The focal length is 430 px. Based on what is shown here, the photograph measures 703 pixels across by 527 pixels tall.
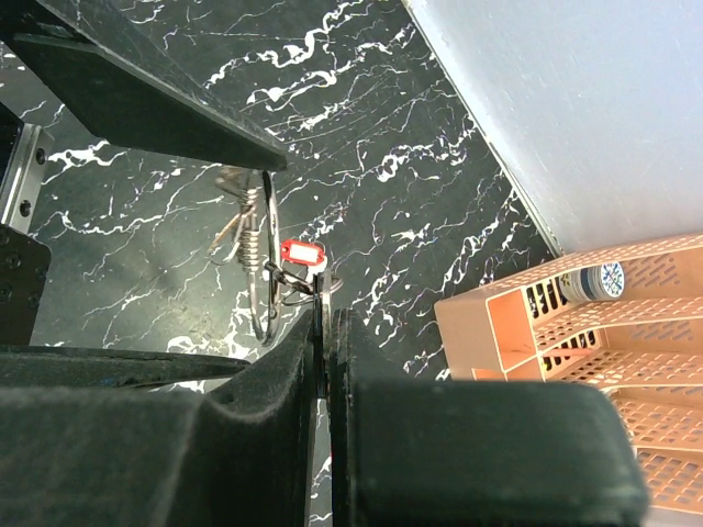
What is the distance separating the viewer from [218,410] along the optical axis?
39mm

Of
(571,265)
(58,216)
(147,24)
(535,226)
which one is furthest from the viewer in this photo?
(535,226)

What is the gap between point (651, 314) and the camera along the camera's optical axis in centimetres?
53.8

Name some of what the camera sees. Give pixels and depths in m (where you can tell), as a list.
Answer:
- red tag (300,255): 0.456 m
- keyring (264,280)
- keys (236,220)

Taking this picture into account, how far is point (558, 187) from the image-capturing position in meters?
0.638

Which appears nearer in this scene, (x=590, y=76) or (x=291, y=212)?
(x=291, y=212)

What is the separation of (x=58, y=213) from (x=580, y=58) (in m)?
0.581

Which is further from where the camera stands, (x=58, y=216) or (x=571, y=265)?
(x=571, y=265)

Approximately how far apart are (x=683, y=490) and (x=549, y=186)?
0.442m

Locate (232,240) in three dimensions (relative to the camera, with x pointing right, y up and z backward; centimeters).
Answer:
(-11.9, 2.6, -42.7)

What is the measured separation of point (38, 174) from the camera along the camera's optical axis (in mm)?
153

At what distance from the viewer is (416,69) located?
1.897 feet

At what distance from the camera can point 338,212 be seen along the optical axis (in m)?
0.492

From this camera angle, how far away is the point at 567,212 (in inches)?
25.81

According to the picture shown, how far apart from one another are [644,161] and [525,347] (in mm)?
284

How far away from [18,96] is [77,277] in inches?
6.17

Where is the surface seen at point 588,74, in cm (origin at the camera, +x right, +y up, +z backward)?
(28.7, 23.6, -52.0)

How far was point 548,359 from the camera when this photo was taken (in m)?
0.631
